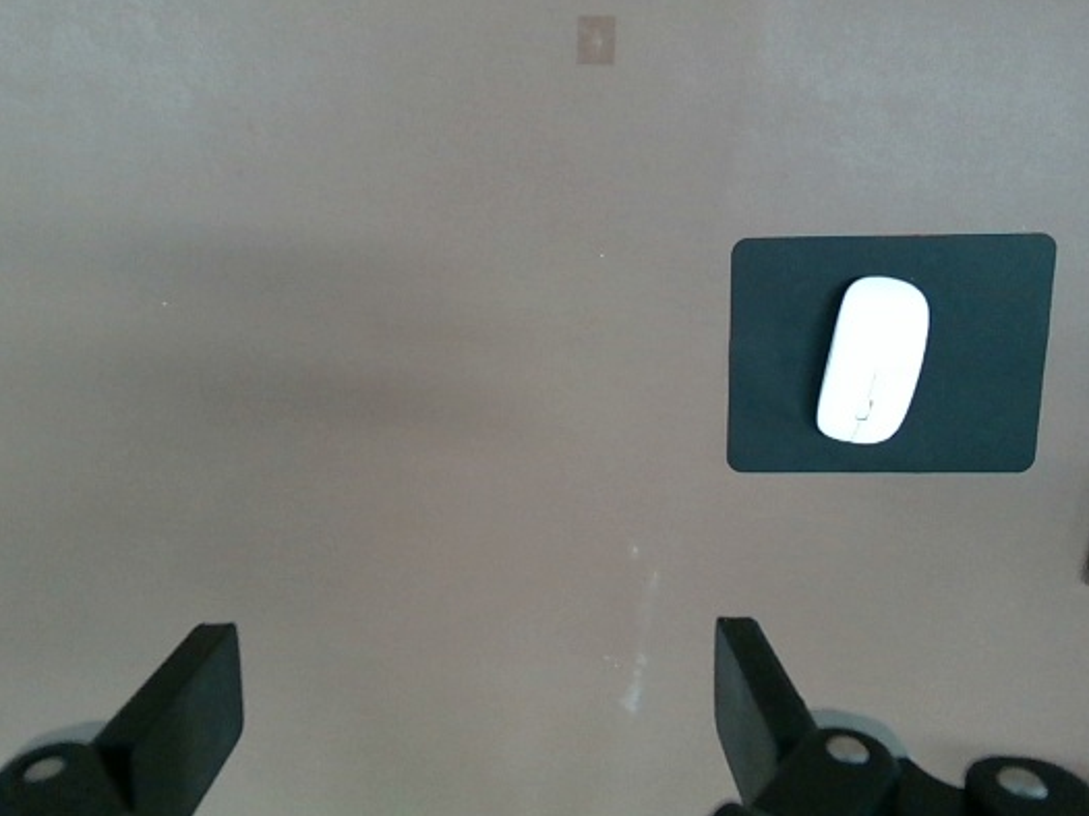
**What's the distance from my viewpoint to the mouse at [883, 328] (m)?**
about 0.509m

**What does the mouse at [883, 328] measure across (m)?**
about 0.058m

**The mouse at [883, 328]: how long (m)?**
about 0.109m

